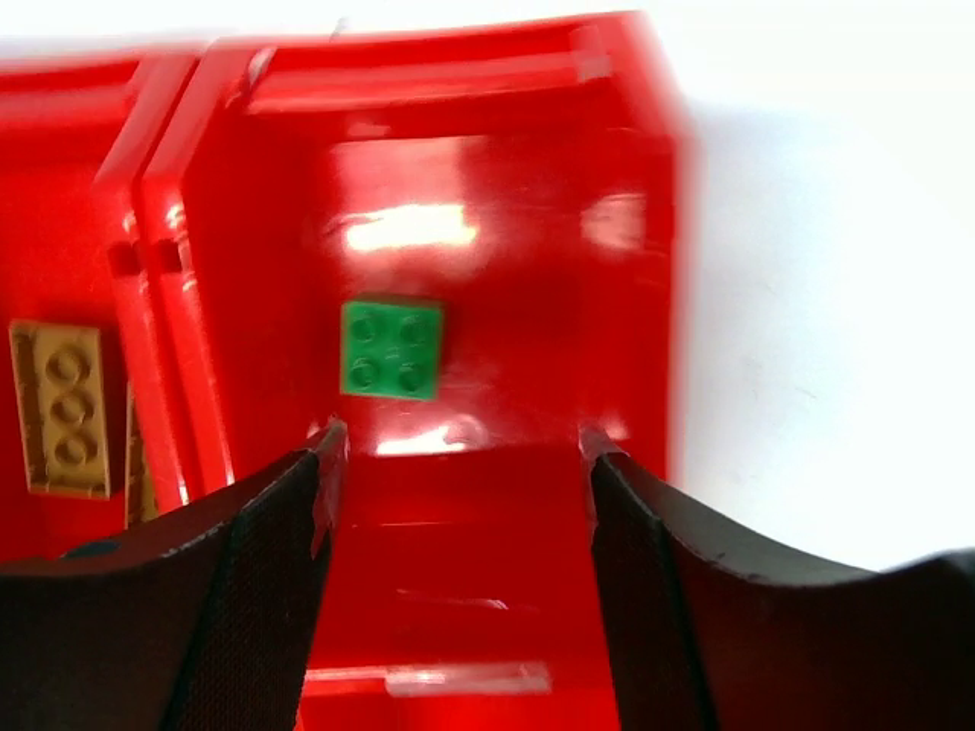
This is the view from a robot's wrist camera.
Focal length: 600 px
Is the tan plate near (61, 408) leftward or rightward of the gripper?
From the hand's current position, the tan plate near (61, 408) is to the left.
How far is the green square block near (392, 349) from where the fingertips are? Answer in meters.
From the fingertips, the distance to the green square block near (392, 349) comes to 0.062 meters.
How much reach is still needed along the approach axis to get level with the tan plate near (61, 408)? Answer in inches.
In the pointing direction, the distance still to close between the jaws and the tan plate near (61, 408) is 1.8 inches.
